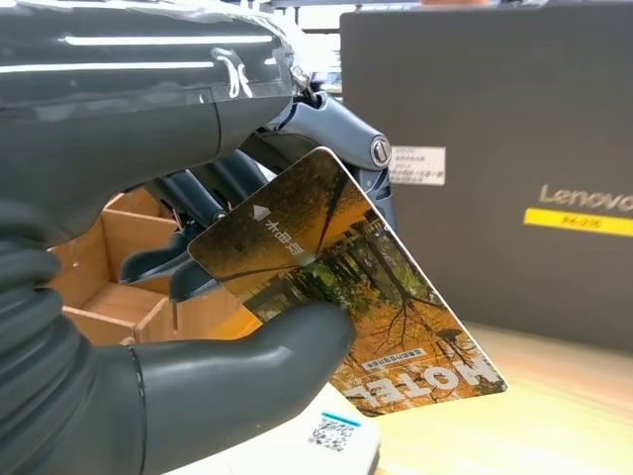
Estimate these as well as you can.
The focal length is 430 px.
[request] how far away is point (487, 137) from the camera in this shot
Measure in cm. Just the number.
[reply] 25.0
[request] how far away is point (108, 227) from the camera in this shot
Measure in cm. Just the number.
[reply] 26.3
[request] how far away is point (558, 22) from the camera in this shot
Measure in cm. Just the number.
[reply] 21.0
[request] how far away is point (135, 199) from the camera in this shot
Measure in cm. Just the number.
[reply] 28.0
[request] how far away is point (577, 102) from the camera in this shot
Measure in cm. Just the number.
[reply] 22.1
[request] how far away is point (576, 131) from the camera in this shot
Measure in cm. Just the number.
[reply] 22.8
